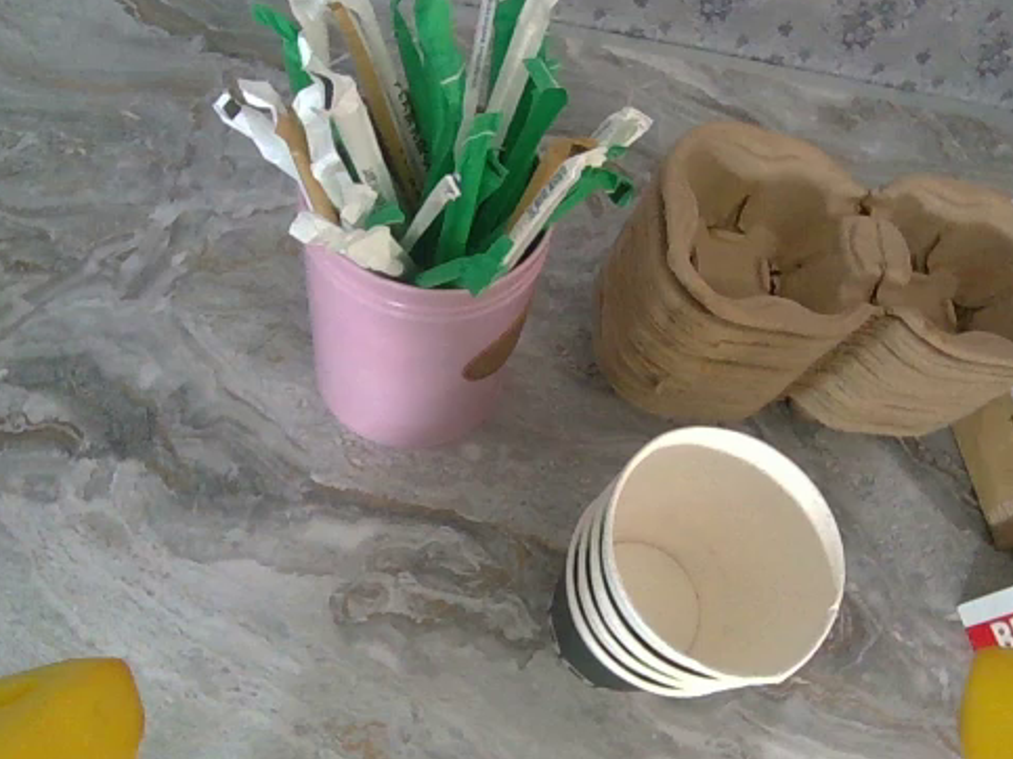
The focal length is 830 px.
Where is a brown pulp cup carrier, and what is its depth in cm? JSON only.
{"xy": [764, 279], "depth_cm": 40.6}
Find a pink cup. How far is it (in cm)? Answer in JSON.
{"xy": [410, 357], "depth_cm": 35.6}
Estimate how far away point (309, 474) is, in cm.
43.0
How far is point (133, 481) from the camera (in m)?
0.412
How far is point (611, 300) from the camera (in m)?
0.416
